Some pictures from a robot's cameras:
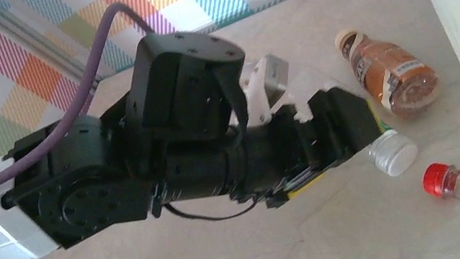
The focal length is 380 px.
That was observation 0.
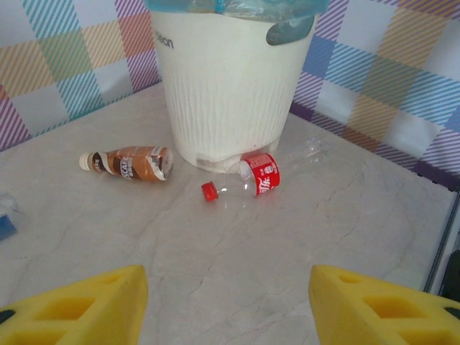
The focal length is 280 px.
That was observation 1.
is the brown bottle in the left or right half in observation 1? left
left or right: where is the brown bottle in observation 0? right
